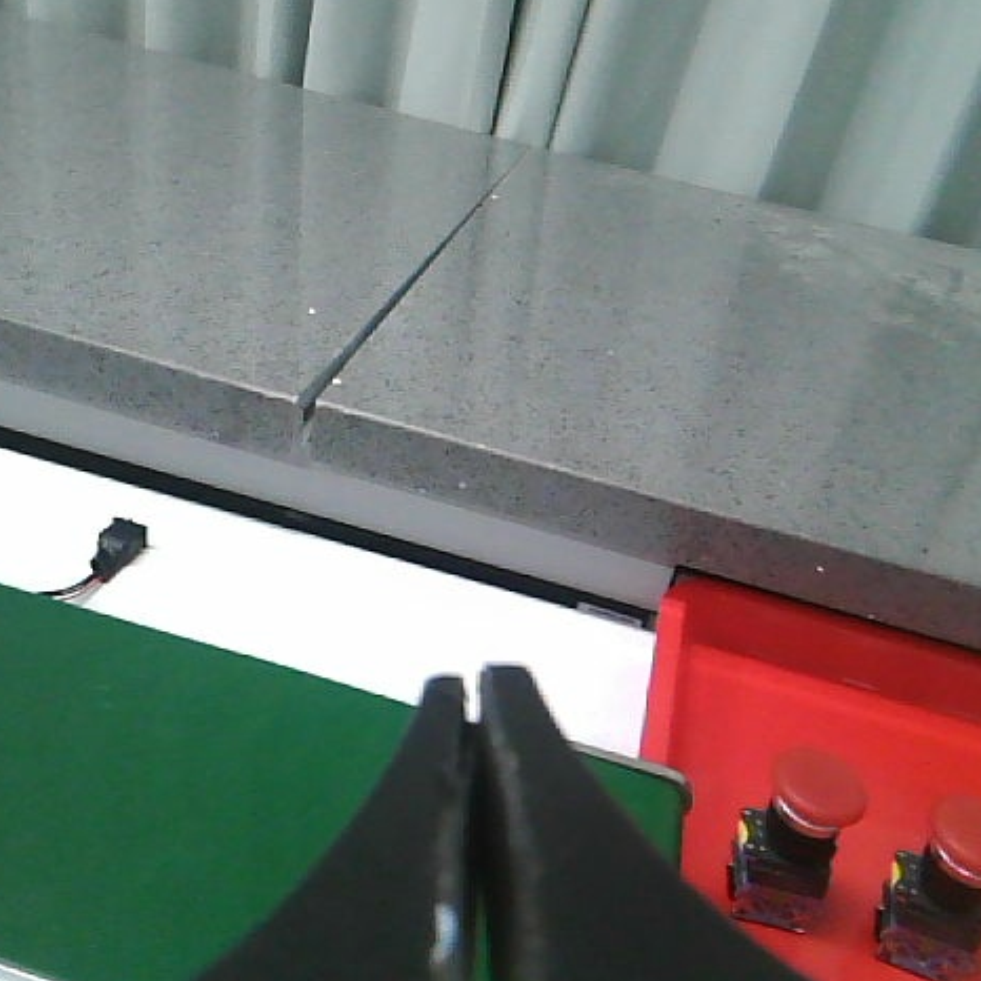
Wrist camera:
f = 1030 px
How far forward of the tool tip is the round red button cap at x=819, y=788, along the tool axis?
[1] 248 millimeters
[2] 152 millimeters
[1] 248 millimeters

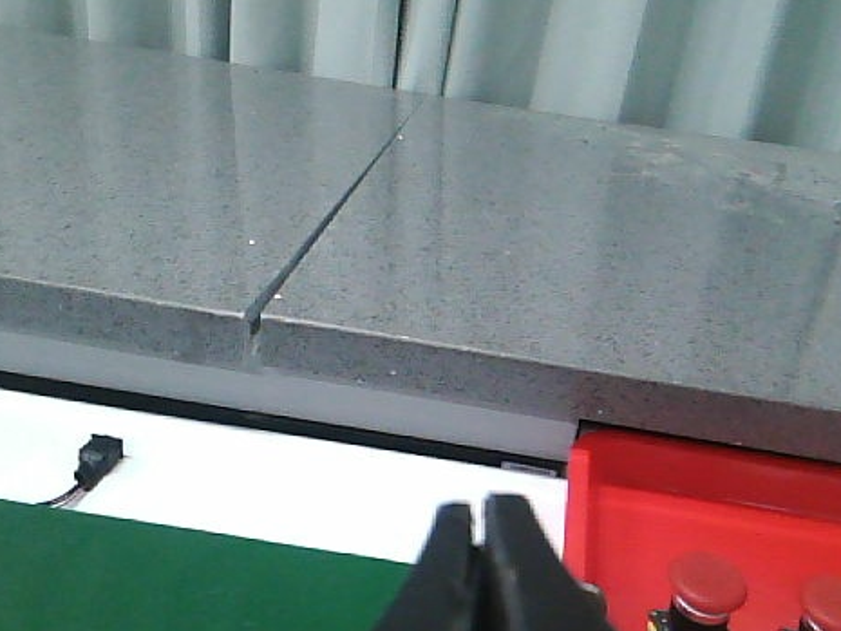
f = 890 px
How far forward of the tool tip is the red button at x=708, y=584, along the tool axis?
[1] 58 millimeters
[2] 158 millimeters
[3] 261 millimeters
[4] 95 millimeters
[3] 261 millimeters

